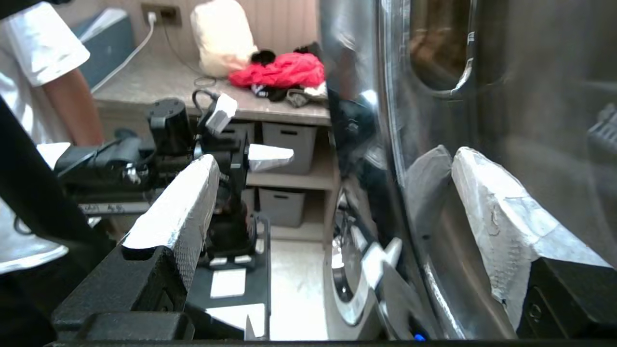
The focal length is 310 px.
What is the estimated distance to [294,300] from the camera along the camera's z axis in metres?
1.306

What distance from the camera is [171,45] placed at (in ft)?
4.449

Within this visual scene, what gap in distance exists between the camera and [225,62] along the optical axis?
1173mm

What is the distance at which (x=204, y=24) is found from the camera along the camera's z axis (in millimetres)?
1135

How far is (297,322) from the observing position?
1291 mm

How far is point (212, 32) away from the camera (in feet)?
3.745
